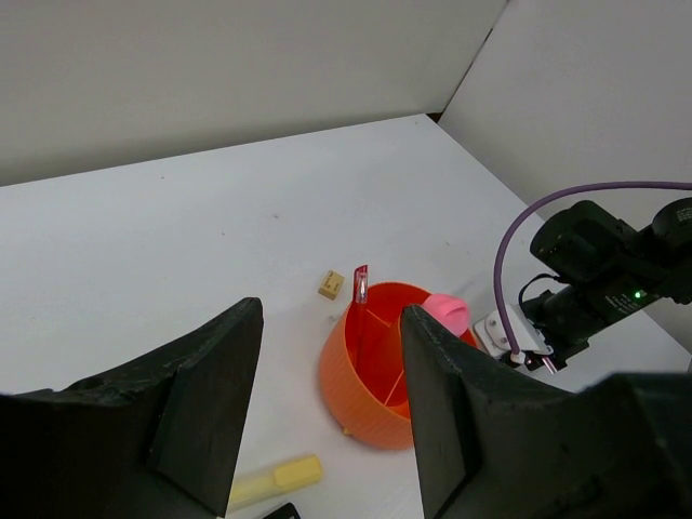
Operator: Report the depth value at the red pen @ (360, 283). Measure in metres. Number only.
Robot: 0.39
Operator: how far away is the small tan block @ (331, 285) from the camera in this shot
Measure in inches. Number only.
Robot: 20
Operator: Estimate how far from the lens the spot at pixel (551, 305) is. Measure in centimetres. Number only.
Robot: 46
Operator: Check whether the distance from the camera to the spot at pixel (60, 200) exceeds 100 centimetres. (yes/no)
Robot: no
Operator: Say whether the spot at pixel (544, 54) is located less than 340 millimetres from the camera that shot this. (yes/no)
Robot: no
